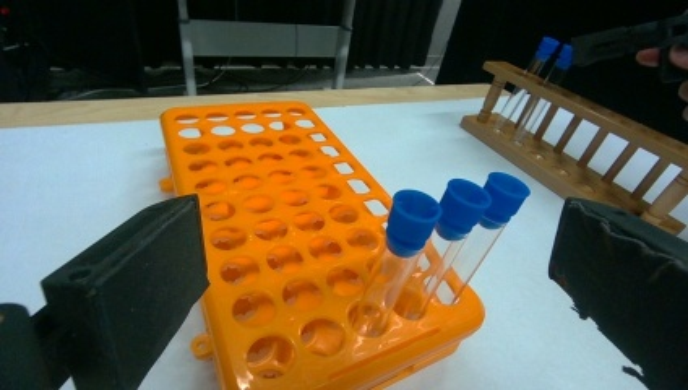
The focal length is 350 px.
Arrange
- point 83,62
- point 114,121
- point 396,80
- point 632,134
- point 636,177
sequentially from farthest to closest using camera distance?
point 396,80, point 83,62, point 636,177, point 114,121, point 632,134

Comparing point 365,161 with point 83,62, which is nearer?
point 365,161

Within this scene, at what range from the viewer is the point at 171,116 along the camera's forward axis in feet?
0.881

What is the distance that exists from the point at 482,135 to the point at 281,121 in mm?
264

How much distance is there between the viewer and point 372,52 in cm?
243.6

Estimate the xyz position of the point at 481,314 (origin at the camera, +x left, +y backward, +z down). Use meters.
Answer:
(-0.067, -0.172, 0.058)

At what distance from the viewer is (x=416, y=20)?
2.439 meters

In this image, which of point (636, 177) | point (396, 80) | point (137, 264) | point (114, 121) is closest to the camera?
point (137, 264)

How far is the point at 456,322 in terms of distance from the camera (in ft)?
0.540

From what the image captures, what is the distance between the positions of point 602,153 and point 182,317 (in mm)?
548

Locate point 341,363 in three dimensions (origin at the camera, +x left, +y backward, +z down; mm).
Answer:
(1, -140, 66)

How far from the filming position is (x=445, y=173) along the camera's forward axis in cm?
36.4

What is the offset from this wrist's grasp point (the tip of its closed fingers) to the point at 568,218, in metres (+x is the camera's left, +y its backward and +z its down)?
(-0.042, 0.033, -0.002)

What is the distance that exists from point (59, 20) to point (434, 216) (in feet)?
6.314

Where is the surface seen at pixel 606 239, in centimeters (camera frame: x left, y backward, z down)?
(-5.3, -7.1, 0.9)

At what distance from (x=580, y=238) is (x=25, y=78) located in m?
1.767

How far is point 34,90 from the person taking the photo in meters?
1.375

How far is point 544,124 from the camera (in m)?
0.420

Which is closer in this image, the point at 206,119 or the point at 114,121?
the point at 206,119

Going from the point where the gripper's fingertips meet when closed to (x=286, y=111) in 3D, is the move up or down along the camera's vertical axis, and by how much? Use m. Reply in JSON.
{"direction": "up", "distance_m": 0.082}

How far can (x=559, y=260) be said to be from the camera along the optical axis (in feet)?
0.276

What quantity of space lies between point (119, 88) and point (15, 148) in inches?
64.73

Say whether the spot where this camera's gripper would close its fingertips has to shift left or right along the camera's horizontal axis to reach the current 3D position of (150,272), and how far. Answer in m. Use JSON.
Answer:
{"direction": "left", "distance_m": 0.046}

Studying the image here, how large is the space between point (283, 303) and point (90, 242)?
151 mm

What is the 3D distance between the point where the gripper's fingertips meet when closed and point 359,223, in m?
0.093

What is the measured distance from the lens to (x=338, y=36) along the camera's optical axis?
1.778m

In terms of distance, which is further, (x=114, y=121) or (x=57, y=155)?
(x=114, y=121)
